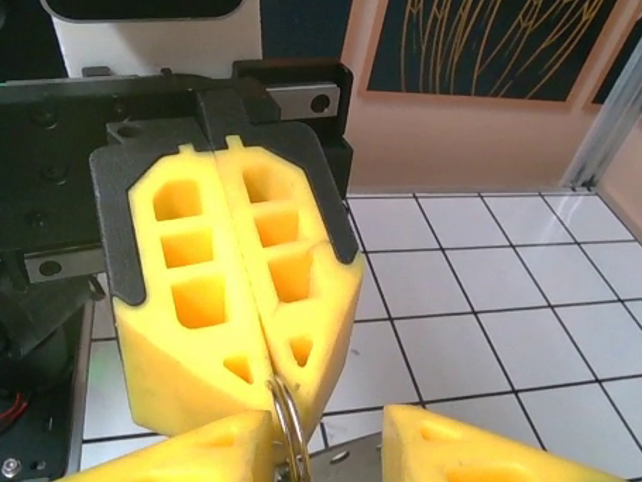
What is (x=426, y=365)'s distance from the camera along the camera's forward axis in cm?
55.9

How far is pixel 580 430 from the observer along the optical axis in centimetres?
53.3

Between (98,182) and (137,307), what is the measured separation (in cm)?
3.0

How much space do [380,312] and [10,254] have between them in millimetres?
480

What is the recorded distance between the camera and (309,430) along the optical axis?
10.2cm

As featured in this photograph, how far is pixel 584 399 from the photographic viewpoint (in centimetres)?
56.0

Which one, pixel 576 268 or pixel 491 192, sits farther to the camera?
pixel 491 192

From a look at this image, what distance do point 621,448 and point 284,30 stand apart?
0.562 metres

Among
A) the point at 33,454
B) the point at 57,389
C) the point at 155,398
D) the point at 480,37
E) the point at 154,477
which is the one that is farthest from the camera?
the point at 480,37

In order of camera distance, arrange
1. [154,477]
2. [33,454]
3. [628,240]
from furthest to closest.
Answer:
1. [628,240]
2. [33,454]
3. [154,477]

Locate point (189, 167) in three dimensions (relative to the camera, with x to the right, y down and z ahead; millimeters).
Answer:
(-28, -16, 119)

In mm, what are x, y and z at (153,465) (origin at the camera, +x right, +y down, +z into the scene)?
(-22, 29, 71)

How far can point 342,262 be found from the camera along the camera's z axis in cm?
11.5

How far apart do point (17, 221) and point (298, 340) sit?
0.275 ft

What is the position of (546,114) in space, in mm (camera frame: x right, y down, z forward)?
(332, -186, 818)

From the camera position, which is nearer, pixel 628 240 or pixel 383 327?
pixel 383 327

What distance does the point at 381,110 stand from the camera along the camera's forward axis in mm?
746

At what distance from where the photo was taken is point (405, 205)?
74.4 cm

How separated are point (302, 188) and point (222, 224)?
0.067 ft

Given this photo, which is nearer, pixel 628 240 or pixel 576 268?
pixel 576 268

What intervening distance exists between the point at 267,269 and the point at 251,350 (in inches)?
0.66

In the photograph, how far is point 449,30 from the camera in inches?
27.13

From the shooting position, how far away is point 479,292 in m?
0.647
